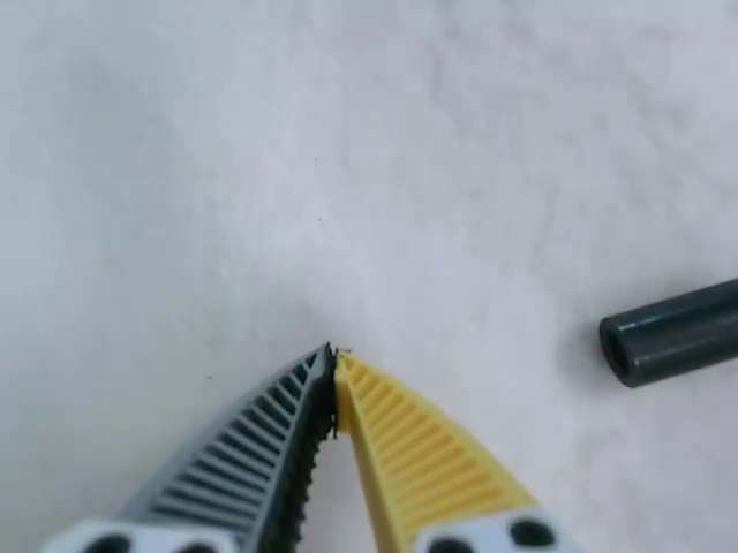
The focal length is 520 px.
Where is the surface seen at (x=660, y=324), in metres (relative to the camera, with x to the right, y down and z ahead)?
(0.079, 0.012, 0.143)

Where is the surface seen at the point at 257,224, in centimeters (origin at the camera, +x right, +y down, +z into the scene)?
(-3.8, -1.9, 17.5)

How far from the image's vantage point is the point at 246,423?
102mm

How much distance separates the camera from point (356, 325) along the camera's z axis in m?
0.17

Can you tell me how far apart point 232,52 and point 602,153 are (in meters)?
0.13

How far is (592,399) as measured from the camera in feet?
0.51

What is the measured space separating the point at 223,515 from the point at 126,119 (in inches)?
6.09

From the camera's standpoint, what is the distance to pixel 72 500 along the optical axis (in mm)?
173

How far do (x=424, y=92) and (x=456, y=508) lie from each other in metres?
0.13

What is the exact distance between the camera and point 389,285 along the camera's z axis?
0.17 m

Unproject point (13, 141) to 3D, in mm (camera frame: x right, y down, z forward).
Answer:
(-131, -51, 191)

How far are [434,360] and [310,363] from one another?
0.05 meters

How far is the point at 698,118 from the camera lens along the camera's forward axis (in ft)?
0.53

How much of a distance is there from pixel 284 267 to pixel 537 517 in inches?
4.51

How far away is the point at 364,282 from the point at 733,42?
138 millimetres

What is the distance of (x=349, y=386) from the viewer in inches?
4.65

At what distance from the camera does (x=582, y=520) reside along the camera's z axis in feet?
0.50

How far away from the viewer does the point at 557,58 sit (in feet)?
0.56
